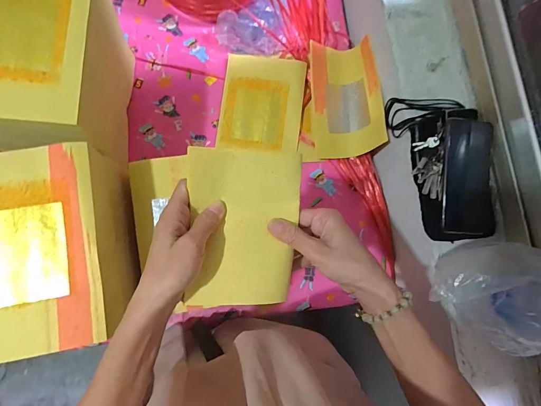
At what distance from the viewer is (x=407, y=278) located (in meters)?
0.614

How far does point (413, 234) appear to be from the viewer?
55.9 cm

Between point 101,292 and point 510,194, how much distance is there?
0.566 meters

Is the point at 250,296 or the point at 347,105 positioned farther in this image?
the point at 347,105

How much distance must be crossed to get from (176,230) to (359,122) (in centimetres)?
45.5

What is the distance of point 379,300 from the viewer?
1.056ft

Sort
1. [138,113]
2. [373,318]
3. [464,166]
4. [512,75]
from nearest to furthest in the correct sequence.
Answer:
[373,318]
[512,75]
[464,166]
[138,113]

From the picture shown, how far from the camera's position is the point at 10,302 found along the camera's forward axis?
1.190 feet

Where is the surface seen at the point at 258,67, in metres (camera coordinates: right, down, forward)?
(-0.025, -0.272, 0.672)

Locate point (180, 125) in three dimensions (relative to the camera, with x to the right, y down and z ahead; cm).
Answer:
(-17.6, -15.2, 65.6)

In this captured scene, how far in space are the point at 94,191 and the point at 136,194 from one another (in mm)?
102

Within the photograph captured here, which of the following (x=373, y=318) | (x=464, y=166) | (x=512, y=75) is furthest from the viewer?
(x=464, y=166)

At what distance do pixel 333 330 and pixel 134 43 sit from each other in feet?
3.260

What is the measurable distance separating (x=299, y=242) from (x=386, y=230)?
14.14 inches

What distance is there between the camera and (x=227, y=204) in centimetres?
34.5

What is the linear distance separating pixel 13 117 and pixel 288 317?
3.293 ft

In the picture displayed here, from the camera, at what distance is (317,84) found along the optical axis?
2.123ft

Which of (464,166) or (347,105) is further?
(347,105)

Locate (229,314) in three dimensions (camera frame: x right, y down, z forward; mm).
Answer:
(-74, 202, 604)

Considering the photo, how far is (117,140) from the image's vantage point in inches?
21.99

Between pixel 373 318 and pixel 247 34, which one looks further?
pixel 247 34

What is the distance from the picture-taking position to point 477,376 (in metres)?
0.491

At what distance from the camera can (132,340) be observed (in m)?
0.291
